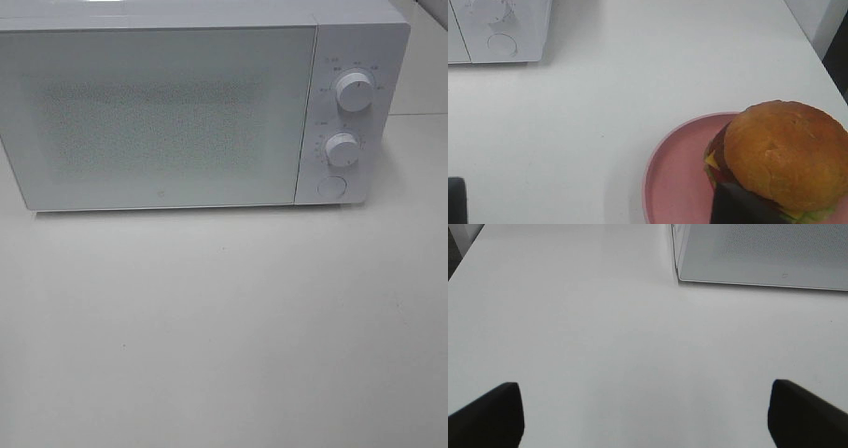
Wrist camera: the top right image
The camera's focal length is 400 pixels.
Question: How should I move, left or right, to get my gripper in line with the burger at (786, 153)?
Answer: My answer: right.

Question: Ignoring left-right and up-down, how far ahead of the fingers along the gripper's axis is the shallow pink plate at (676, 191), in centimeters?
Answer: 23.0 cm ahead.

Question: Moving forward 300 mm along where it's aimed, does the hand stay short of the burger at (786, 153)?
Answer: No.

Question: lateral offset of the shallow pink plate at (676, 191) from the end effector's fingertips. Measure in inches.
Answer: 3.4 in to the right.

